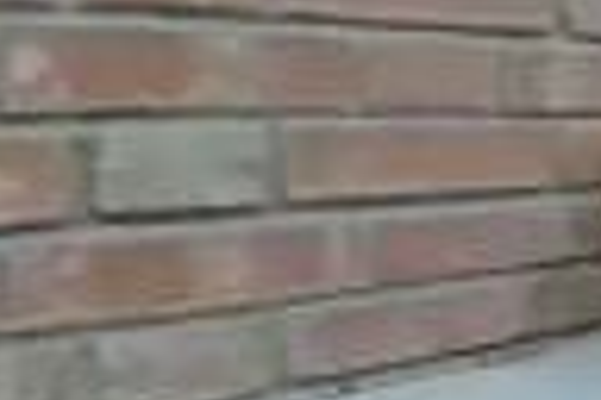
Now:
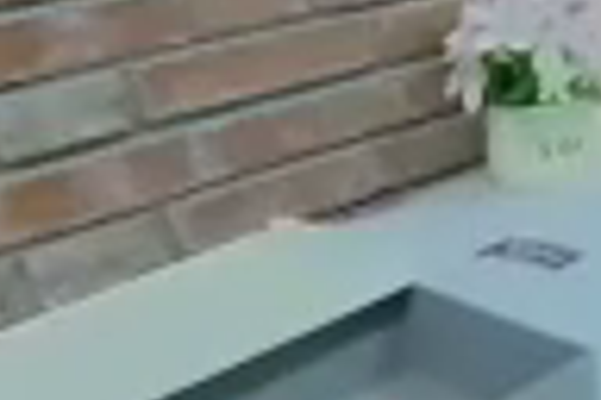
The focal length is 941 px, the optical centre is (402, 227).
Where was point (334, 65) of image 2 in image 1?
[507, 177]
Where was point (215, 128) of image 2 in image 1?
[364, 223]
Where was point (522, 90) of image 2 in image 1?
out of view
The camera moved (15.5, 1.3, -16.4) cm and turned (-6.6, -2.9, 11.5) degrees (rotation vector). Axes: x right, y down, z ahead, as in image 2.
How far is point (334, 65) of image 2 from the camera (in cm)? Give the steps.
Same point in image 1: (507, 177)
Lens distortion: small
Corrected for the turn = (507, 177) rotated by (6.6, 2.9, -11.5) degrees = (534, 42)
Disparity in x = 534 − 334 = 200 px
Pixels from centre = 534 − 402 = 132 px
Depth = (focal length × move right − pixels from centre × move ahead) ÷ disparity = (941 × 15.5 − 132 × (-16.4)) ÷ 200 = (14585.5 − (-2164.8)) ÷ 200 = 16750.3 ÷ 200 = 83.8 cm
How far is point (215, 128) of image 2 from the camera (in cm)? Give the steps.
Same point in image 1: (364, 223)
Lens distortion: small
Corrected for the turn = (364, 223) rotated by (6.6, 2.9, -11.5) degrees = (400, 118)
Disparity in x = 400 − 215 = 185 px
Pixels from centre = 400 − 402 = -2 px
Depth = (focal length × move right − pixels from centre × move ahead) ÷ disparity = (941 × 15.5 − (-2) × (-16.4)) ÷ 185 = (14585.5 − 32.8) ÷ 185 = 14552.7 ÷ 185 = 78.7 cm
